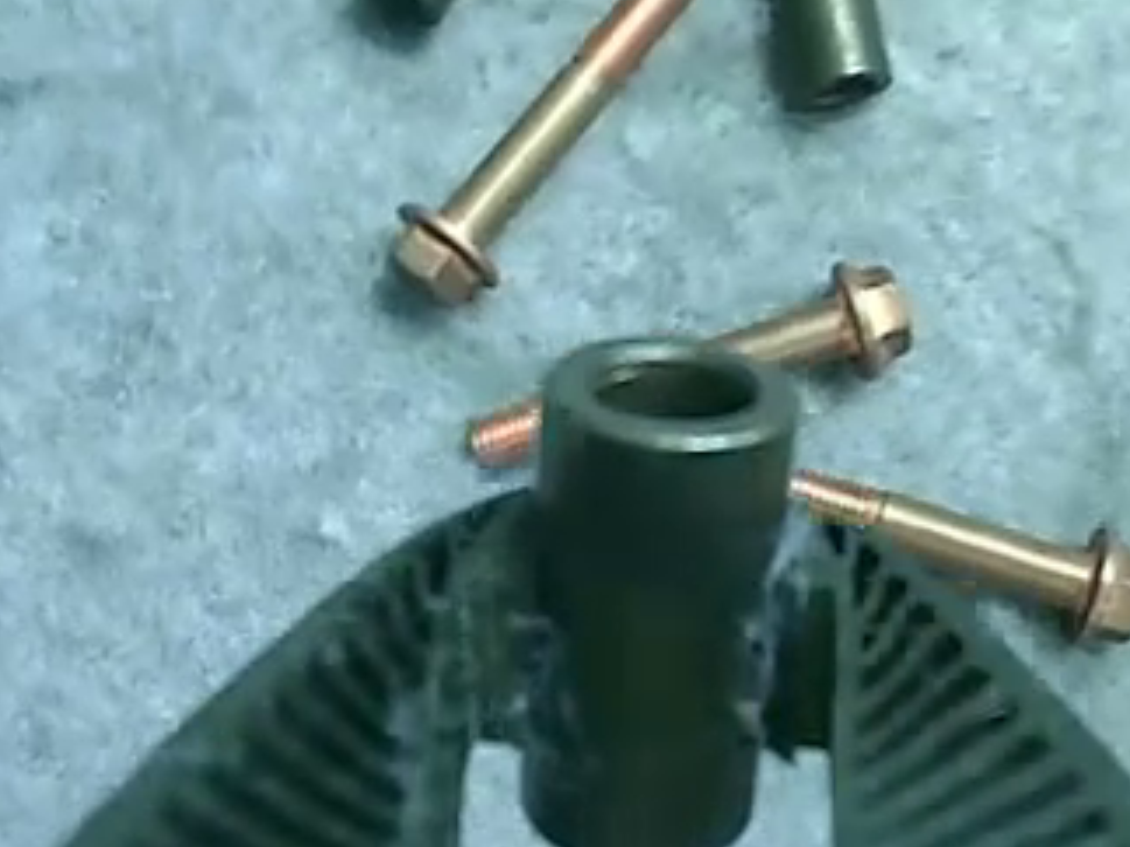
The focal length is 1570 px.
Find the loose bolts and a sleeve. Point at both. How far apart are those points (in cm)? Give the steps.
Loose bolts: pixel (963, 551), depth ≈ 25.8 cm
Sleeve: pixel (659, 456), depth ≈ 10.6 cm
Difference in the image plane ≈ 5.5 cm
Depth difference = 25.8 − 10.6 = 15.2 cm
Distance = √(difference in the image plane² + depth difference²) = √(5.5² + 15.2²) = 16.2 cm
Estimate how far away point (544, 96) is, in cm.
26.8
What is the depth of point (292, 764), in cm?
9.3
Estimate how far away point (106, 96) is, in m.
0.27
